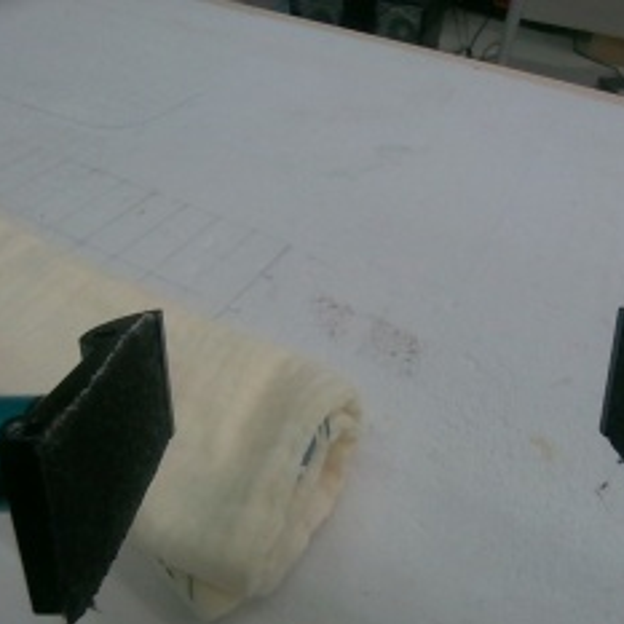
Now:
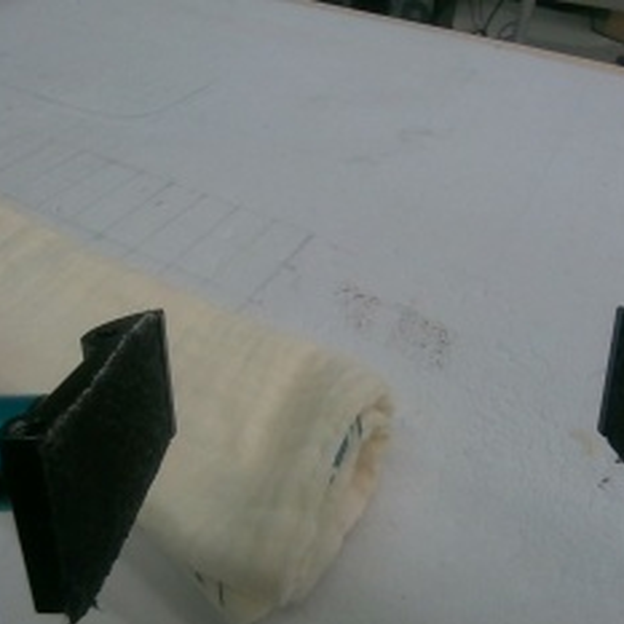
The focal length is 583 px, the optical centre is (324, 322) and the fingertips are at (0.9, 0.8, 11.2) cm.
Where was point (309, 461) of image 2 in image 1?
[278, 461]
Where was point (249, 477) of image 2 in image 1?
[221, 476]
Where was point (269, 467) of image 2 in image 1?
[240, 466]
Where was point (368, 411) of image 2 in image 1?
[336, 413]
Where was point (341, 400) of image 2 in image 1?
[311, 403]
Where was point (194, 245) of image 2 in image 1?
[174, 253]
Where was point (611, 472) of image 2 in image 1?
[571, 477]
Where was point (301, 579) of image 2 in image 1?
[267, 574]
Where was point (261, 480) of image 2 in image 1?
[232, 479]
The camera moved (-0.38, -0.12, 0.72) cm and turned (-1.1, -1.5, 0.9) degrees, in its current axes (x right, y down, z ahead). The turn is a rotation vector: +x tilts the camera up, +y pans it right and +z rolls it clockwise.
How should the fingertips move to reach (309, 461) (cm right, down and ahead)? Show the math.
Same point in image 1: (278, 461)
Lens distortion: small, but the parallax is too slight for a reliable depth
Estimated depth ≈ 14.3 cm
Right of the camera = (x - centre x) × depth / focal length = (309 - 324) × 14.3 / 583 = -0.4 cm
Down from the camera = (y - centre y) × depth / focal length = (461 - 322) × 14.3 / 583 = 3.4 cm
Offset = (right, down, depth) - fingertips = (-0.4, 3.4, 14.3) - (0.9, 0.8, 11.2) = (-1.3, 2.6, 3.1) cm
Would closing now pinch that exact spot? no
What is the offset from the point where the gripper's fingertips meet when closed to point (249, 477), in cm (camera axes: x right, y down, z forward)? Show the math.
Same point in image 1: (221, 476)
Lens distortion: small
Without the rotation = (221, 476) rotated by (1.1, 1.5, -0.9) degrees = (239, 465)
Parallax in y = 465 - 477 = -12 px
Pixels from centre = 465 - 322 = 143 px
Depth = (focal length × move down - pixels from centre × move ahead) / parallax = (583 × (-0.12) - 143 × 0.72) / (-12) = (-69.96 - 102.96) / (-12) = -172.92 / (-12) = 14.4 cm
Right of the camera = (x - centre x) × depth / focal length = (249 - 324) × 14.4 / 583 = -1.9 cm
Down from the camera = (y - centre y) × depth / focal length = (477 - 322) × 14.4 / 583 = 3.8 cm
Offset = (right, down, depth) - fingertips = (-1.9, 3.8, 14.4) - (0.9, 0.8, 11.2) = (-2.8, 3.0, 3.2) cm
Would closing now pinch that exact spot? no
